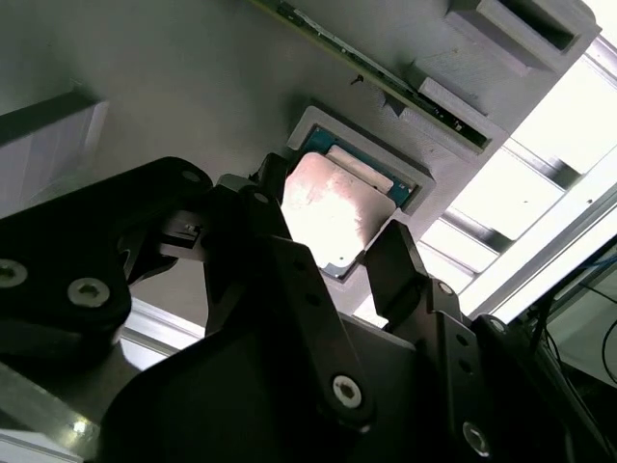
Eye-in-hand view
depth to the point at (299,237): 15.9 cm
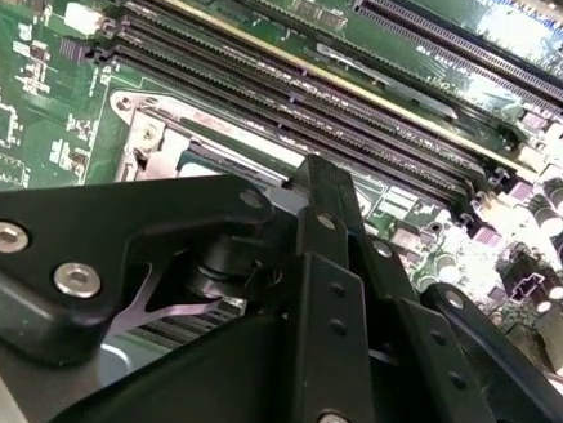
depth to the point at (503,83): 15.8 cm
